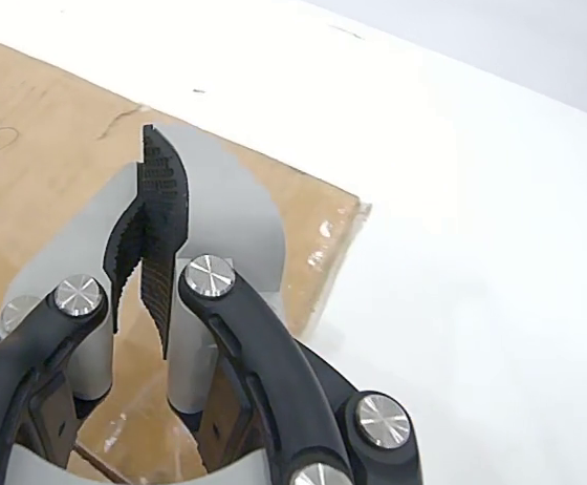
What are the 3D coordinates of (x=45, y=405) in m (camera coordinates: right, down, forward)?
(-0.039, 0.026, 0.075)

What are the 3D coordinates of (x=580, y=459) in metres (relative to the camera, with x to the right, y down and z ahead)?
(0.150, 0.117, 0.326)

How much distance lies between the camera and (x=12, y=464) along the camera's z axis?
61 millimetres

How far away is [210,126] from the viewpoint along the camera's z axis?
1.292ft

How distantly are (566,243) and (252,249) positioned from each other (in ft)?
1.117

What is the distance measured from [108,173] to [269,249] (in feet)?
0.359

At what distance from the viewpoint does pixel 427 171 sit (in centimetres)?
39.8

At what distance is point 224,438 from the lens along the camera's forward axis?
0.088 meters

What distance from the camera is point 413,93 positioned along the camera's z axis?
0.429 m

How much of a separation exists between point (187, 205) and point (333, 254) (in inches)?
3.42

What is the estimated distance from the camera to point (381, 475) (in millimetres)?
76

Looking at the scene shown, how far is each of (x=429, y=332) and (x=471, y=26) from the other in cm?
119.9

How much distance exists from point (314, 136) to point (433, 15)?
3.647 ft

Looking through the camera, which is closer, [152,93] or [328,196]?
[328,196]

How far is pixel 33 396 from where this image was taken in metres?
0.071

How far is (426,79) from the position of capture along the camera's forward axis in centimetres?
43.7

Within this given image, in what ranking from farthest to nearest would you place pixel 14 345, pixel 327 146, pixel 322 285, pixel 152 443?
pixel 327 146 > pixel 322 285 > pixel 152 443 > pixel 14 345

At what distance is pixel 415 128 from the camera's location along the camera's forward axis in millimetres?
414

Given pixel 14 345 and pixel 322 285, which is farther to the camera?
pixel 322 285

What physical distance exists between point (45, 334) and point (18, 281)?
1.5 centimetres

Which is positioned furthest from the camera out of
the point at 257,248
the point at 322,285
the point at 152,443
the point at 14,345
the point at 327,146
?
the point at 327,146

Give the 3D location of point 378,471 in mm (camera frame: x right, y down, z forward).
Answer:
(10, 31, 76)
